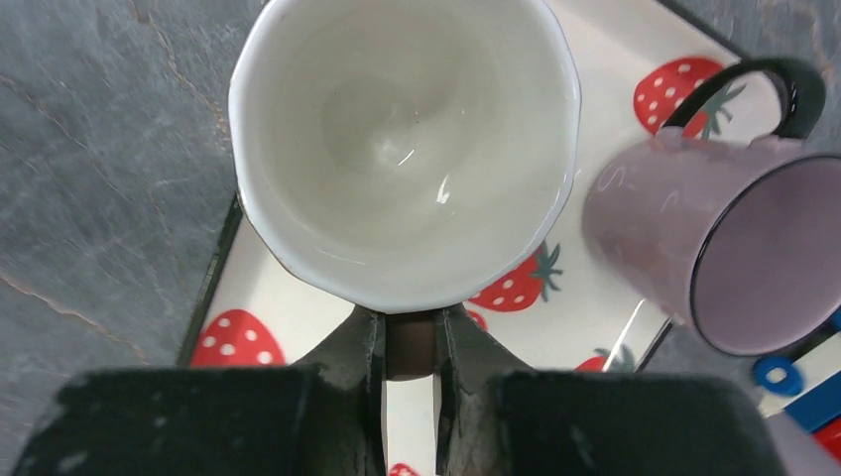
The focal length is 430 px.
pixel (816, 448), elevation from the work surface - 47 millimetres
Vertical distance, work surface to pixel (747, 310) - 72 millimetres
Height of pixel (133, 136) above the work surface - 0 millimetres
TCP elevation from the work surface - 84 millimetres
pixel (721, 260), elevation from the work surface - 38 millimetres
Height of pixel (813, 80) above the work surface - 80 millimetres
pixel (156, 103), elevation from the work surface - 0 millimetres
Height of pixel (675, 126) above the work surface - 23 millimetres
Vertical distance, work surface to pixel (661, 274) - 75 millimetres
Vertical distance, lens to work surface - 216 millimetres
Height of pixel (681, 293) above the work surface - 87 millimetres
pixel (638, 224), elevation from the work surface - 53 millimetres
